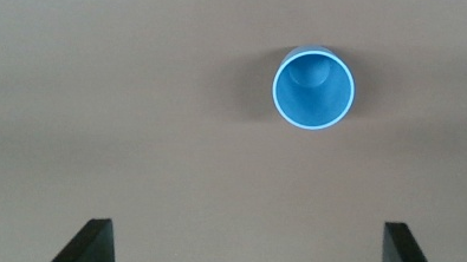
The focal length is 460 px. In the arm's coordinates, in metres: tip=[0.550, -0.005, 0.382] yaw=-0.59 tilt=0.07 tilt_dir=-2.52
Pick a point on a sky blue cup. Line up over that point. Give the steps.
Sky blue cup: pixel (312, 87)
Spot straight below the gripper: (276, 74)
Error right in the image ≈ 0.040 m
Error up in the image ≈ -0.036 m
Image right, in the arm's axes = (cos(yaw), sin(yaw)) = (cos(-0.59), sin(-0.59)) = (0.831, -0.556)
Image up, in the arm's axes = (-sin(yaw), cos(yaw)) = (0.556, 0.831)
Move = error right · image right + error up · image up = 0.040 · (0.831, -0.556) + (-0.036) · (0.556, 0.831) = (0.013, -0.052) m
Target = tip + move = (0.550, -0.005) + (0.013, -0.052) = (0.563, -0.057) m
Distance to move = √(0.013² + (-0.052)²) = 0.054 m
Already lined up (within 0.02 m)? 0.054 ≥ 0.02, so no
